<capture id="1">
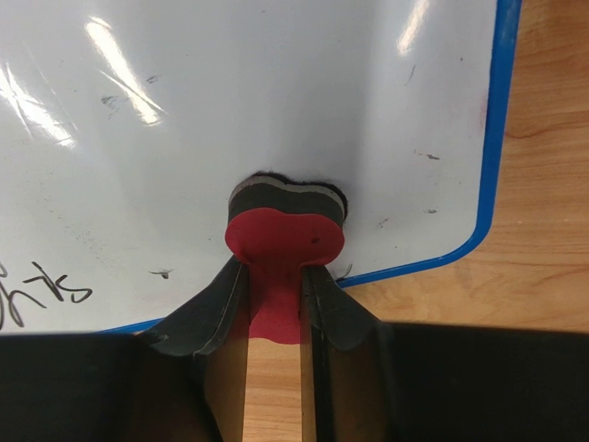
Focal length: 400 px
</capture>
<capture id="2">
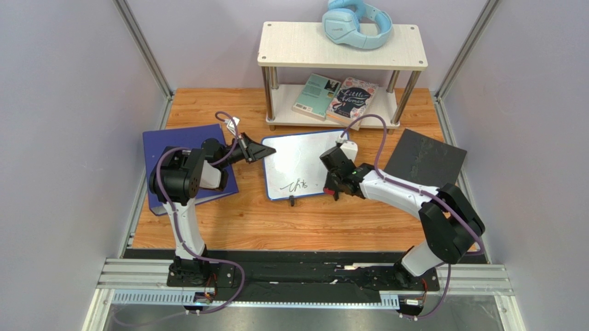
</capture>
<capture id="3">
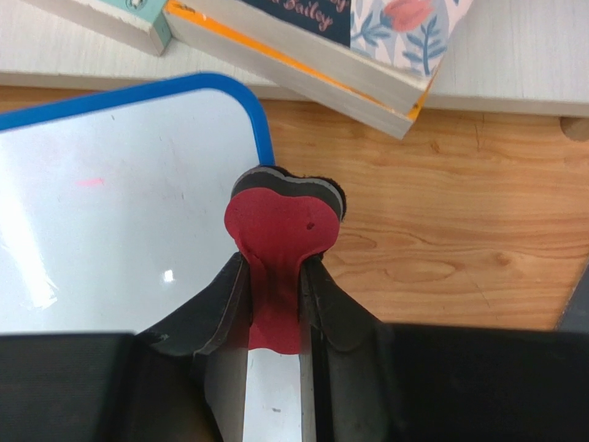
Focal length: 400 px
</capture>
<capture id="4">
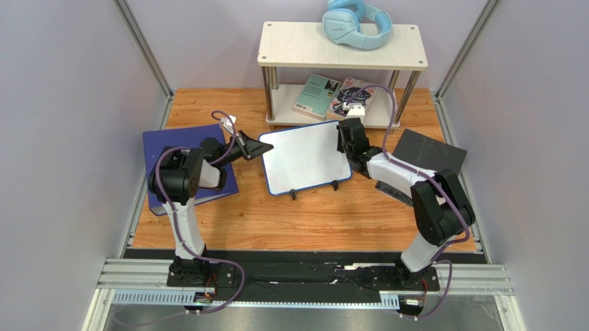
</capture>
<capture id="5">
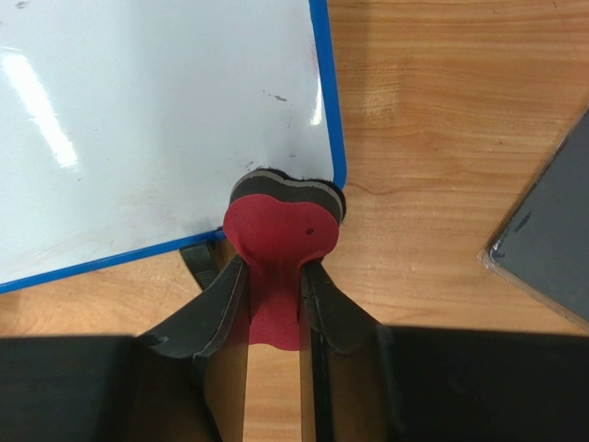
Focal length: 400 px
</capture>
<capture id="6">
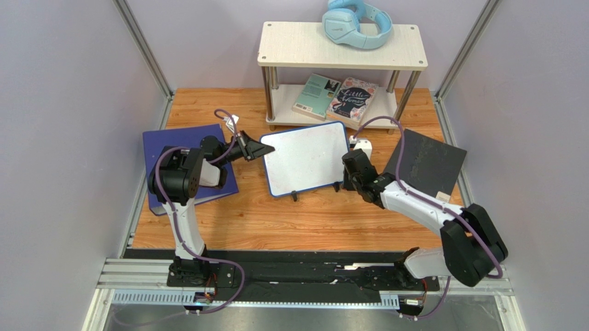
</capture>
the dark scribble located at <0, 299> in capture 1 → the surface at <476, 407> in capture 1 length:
19.4 cm
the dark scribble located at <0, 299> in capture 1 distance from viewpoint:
16.2 cm
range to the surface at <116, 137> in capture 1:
12.5 cm
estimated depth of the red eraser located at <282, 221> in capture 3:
12.4 cm
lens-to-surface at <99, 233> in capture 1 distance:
14.6 cm
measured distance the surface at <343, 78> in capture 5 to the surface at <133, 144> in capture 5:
10.7 cm
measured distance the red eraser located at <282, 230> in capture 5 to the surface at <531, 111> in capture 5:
15.3 cm
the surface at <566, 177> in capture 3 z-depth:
27.1 cm
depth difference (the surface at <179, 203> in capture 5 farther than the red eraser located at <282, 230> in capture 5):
5.6 cm
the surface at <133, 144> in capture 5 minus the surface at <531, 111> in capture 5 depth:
-3.6 cm
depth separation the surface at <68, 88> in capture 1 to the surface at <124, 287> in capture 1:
5.0 cm
